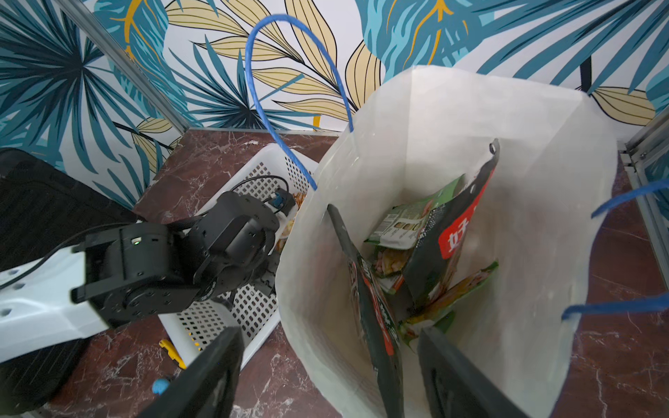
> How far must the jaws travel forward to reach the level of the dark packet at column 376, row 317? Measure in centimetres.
approx. 6.4cm
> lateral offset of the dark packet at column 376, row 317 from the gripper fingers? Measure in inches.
right 1.4in
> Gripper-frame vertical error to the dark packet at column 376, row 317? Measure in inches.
down 2.6in
